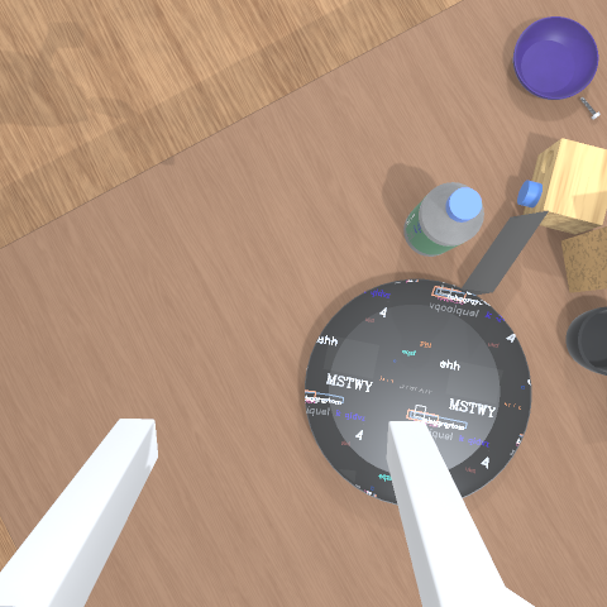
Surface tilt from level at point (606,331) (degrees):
0
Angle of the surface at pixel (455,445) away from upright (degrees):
90
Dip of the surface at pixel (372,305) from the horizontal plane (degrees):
32
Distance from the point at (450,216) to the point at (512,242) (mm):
123
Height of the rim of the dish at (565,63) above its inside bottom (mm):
20
